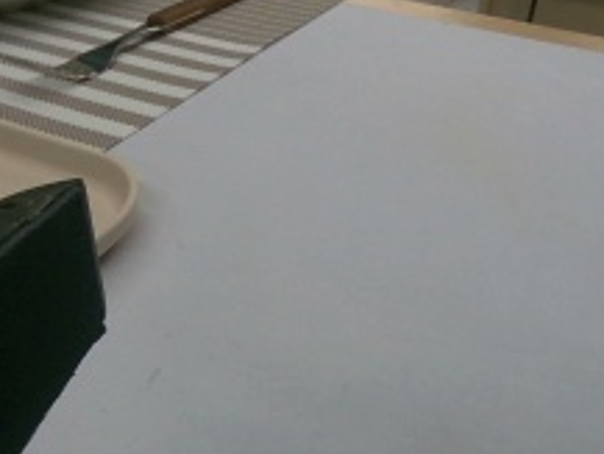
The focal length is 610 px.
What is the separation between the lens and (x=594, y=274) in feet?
0.663

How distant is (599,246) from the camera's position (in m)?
0.214

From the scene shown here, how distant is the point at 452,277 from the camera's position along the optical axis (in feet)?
0.659

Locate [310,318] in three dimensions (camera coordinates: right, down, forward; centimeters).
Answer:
(0.3, 2.8, 18.7)

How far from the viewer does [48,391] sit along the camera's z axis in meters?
0.077

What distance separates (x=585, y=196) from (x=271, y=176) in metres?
0.130

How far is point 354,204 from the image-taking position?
0.235 metres

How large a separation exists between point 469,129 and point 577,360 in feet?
0.471

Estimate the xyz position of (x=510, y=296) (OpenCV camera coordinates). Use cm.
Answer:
(6.8, 2.3, 19.3)

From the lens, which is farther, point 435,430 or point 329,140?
point 329,140

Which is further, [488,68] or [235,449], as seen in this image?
[488,68]

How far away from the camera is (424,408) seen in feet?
0.522

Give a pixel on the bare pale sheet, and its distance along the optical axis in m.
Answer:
(460, 224), 0.225 m

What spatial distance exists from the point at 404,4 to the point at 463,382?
0.418 metres

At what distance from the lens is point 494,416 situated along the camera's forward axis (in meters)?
0.157

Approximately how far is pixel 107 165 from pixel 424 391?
0.142m

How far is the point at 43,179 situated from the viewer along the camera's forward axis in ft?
0.781

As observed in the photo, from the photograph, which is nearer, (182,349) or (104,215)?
(182,349)
